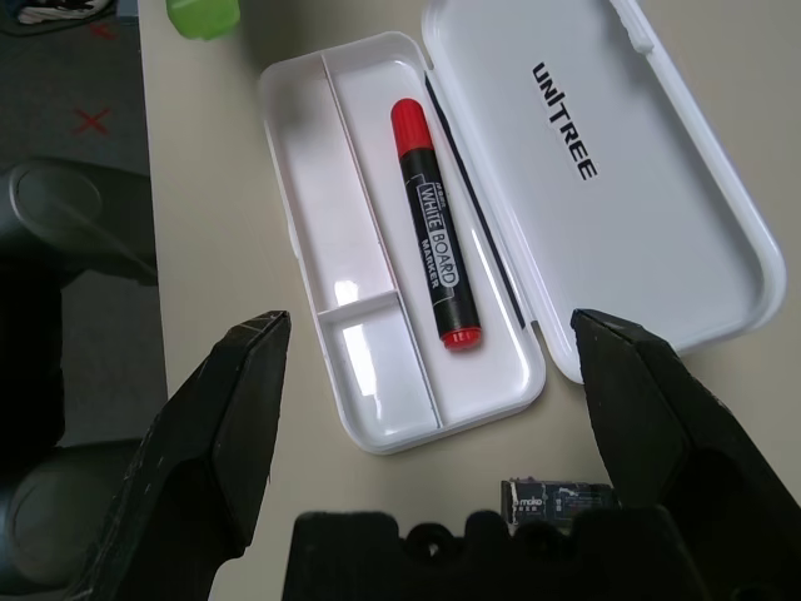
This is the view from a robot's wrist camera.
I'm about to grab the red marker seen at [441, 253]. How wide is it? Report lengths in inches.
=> The physical width of the red marker seen at [441, 253] comes out to 0.7 inches.
